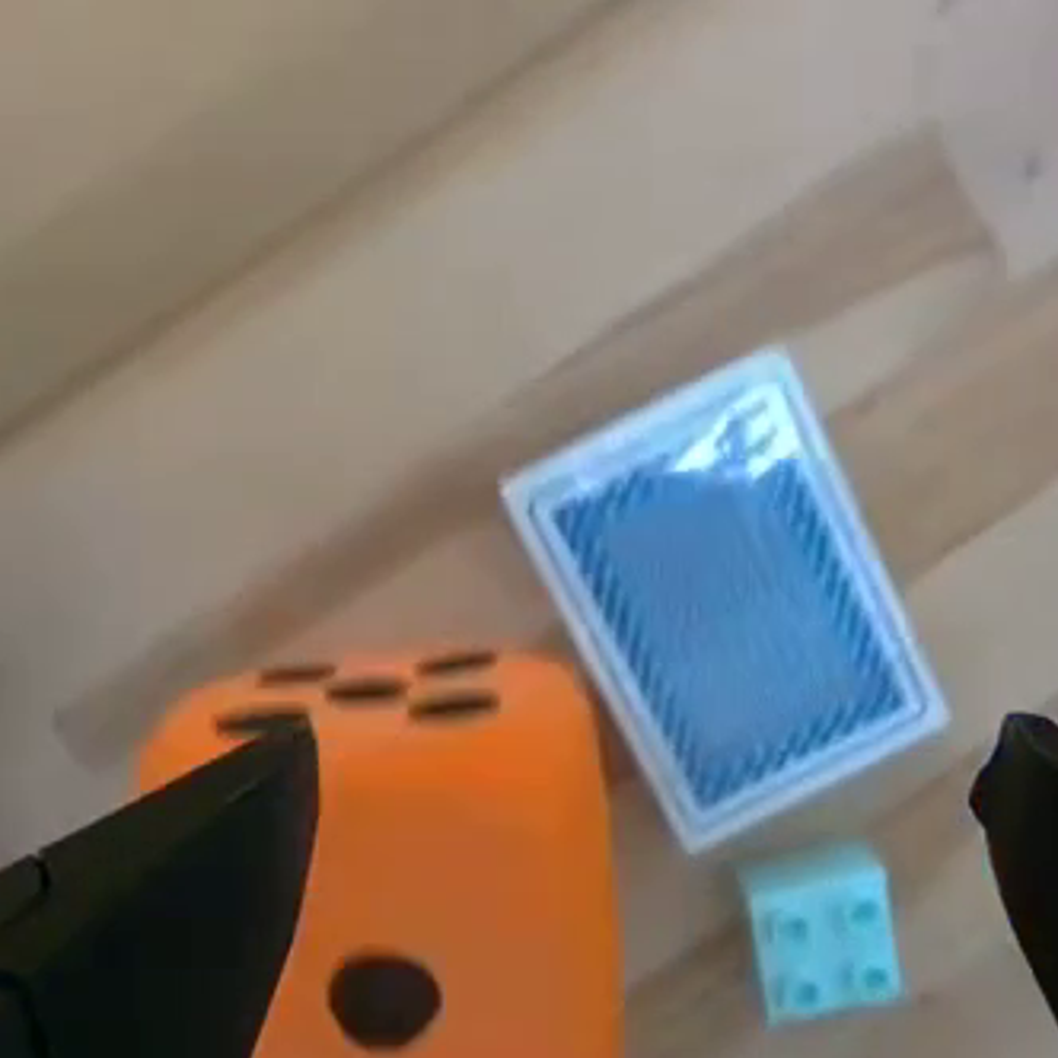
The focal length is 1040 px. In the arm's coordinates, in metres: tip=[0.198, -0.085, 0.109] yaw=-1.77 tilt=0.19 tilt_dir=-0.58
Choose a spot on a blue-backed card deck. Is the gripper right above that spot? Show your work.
Blue-backed card deck: at (693, 530)
Where the gripper would land: (570, 585)
Offset right in the picture ≈ 0.026 m
Offset up in the picture ≈ 0.011 m
Picture right, in the arm's axes = (cos(yaw), sin(yaw)) = (cos(-1.77), sin(-1.77)) = (-0.198, -0.980)
Picture up, in the arm's axes = (-sin(yaw), cos(yaw)) = (0.980, -0.198)
Move = offset right * picture right + offset up * picture up = 0.026 * (-0.198, -0.980) + 0.011 * (0.980, -0.198) = (0.006, -0.028) m
Target = tip + move = (0.198, -0.085) + (0.006, -0.028) = (0.204, -0.113) m
Distance to move = sqrt(0.006^2 + (-0.028)^2) = 0.029 m
Lined up (within 0.02 m)? 0.029 >= 0.02, so no
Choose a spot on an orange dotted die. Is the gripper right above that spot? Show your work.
Orange dotted die: at (438, 1040)
Where the gripper would land: (570, 585)
Offset right in the picture ≈ -0.026 m
Offset up in the picture ≈ -0.062 m
Picture right, in the arm's axes = (cos(yaw), sin(yaw)) = (cos(-1.77), sin(-1.77)) = (-0.198, -0.980)
Picture up, in the arm's axes = (-sin(yaw), cos(yaw)) = (0.980, -0.198)
Move = offset right * picture right + offset up * picture up = -0.026 * (-0.198, -0.980) + (-0.062) * (0.980, -0.198) = (-0.056, 0.038) m
Target = tip + move = (0.198, -0.085) + (-0.056, 0.038) = (0.142, -0.047) m
Distance to move = sqrt((-0.056)^2 + 0.038^2) = 0.068 m
Lined up (within 0.02 m)? 0.068 >= 0.02, so no
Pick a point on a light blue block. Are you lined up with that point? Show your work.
Light blue block: at (820, 909)
Where the gripper would land: (570, 585)
Offset right in the picture ≈ 0.057 m
Offset up in the picture ≈ -0.074 m
Picture right, in the arm's axes = (cos(yaw), sin(yaw)) = (cos(-1.77), sin(-1.77)) = (-0.198, -0.980)
Picture up, in the arm's axes = (-sin(yaw), cos(yaw)) = (0.980, -0.198)
Move = offset right * picture right + offset up * picture up = 0.057 * (-0.198, -0.980) + (-0.074) * (0.980, -0.198) = (-0.084, -0.041) m
Target = tip + move = (0.198, -0.085) + (-0.084, -0.041) = (0.114, -0.126) m
Distance to move = sqrt((-0.084)^2 + (-0.041)^2) = 0.093 m
Lined up (within 0.02 m)? 0.093 >= 0.02, so no
